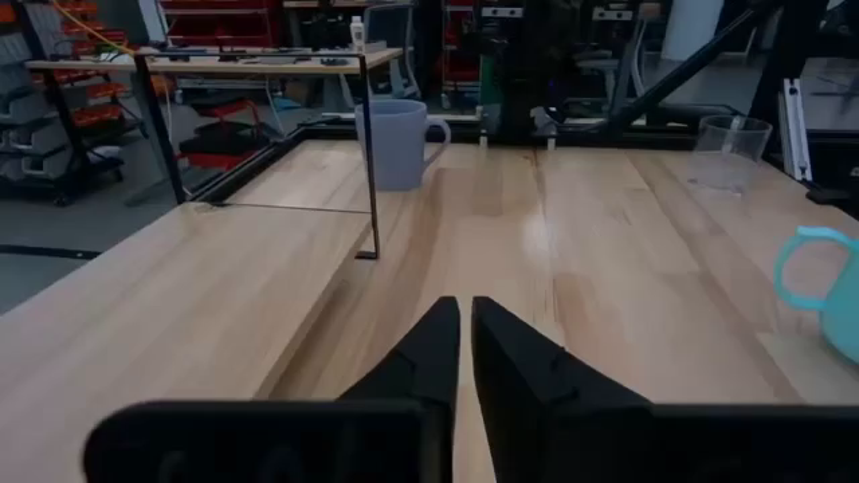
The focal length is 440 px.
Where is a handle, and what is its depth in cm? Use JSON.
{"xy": [810, 234], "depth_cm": 29.1}
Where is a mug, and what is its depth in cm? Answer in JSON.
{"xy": [400, 121], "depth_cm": 50.1}
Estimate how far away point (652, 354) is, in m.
0.30
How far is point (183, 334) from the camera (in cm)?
25.4
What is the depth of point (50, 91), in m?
2.48
